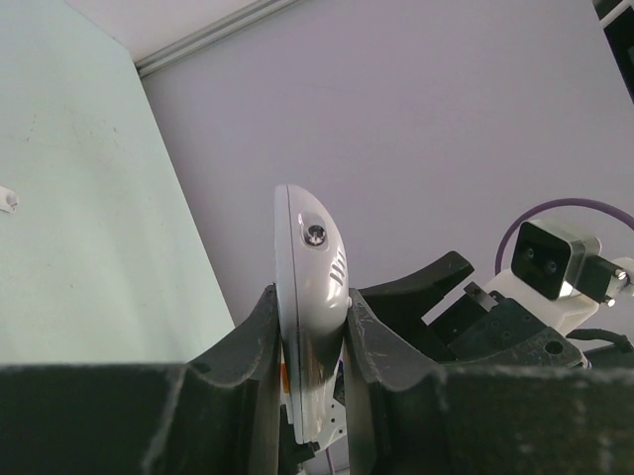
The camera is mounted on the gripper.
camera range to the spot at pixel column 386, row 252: 0.841 metres.
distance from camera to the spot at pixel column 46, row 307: 0.391 metres.
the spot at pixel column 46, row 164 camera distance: 0.469 metres.
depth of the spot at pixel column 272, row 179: 0.872 metres.
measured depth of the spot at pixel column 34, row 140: 0.466 metres.
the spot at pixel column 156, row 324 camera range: 0.562 metres.
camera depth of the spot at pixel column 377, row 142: 0.843 metres.
